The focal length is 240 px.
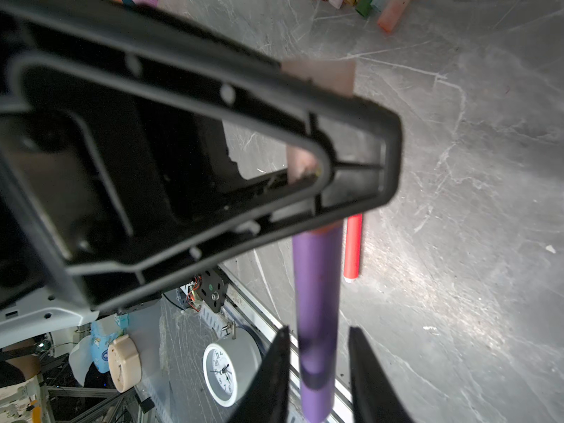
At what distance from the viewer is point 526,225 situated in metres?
0.152

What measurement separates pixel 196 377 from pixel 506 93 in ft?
2.103

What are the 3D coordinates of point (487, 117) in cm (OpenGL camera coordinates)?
(15.9, 6.8, -16.0)

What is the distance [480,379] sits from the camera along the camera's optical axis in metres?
0.184

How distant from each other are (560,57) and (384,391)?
0.224 meters

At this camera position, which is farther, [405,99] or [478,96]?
[405,99]

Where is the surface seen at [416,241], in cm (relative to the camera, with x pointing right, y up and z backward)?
(12.7, -2.7, -20.7)

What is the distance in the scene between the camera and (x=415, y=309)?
215 millimetres

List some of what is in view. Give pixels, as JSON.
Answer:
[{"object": "smooth purple pen", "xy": [317, 278]}]

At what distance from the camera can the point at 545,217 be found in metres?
0.144

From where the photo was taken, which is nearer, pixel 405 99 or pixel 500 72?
pixel 500 72

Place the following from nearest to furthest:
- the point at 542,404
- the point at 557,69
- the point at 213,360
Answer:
the point at 557,69 < the point at 542,404 < the point at 213,360

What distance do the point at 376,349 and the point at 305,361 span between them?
0.641 feet

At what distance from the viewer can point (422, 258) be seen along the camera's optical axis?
0.205m

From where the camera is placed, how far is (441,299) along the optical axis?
0.652 ft

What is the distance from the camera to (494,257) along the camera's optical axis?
168mm

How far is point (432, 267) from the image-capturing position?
200mm

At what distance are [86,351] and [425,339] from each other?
945 mm
